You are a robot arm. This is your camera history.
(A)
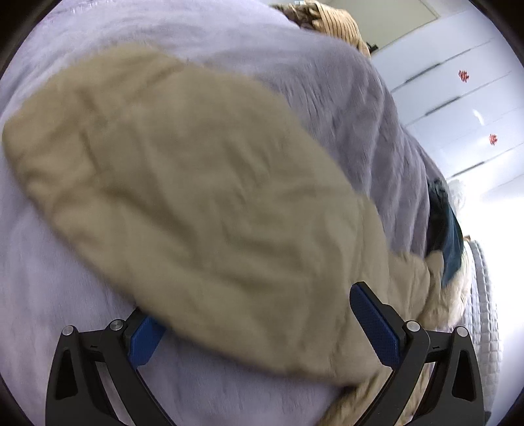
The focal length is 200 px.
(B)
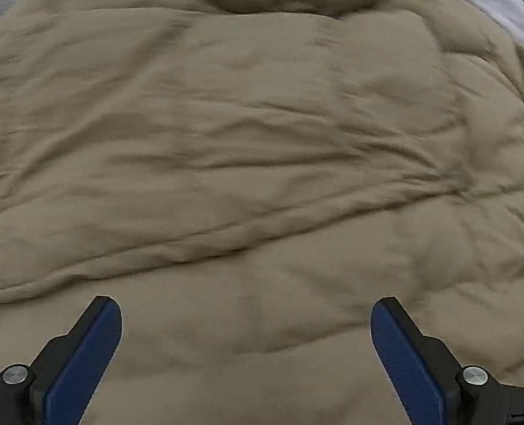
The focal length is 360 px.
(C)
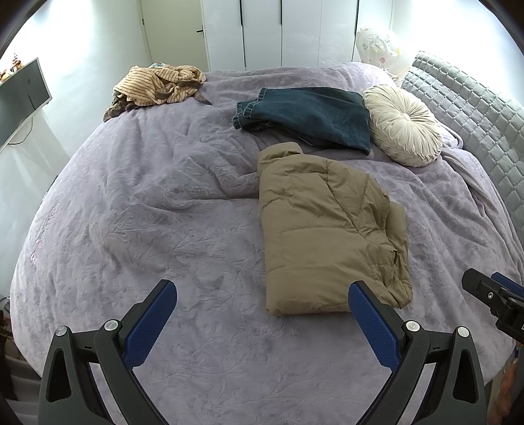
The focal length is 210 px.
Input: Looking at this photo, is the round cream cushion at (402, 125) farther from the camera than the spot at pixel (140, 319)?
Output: yes
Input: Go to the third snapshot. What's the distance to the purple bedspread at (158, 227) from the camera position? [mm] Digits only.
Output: 397
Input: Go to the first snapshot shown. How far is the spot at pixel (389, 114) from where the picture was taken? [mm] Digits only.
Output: 179
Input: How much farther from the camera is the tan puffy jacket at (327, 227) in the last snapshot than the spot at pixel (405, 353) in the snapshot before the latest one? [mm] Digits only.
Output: 241
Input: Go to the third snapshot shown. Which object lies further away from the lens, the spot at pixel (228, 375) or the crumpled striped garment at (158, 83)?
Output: crumpled striped garment at (158, 83)
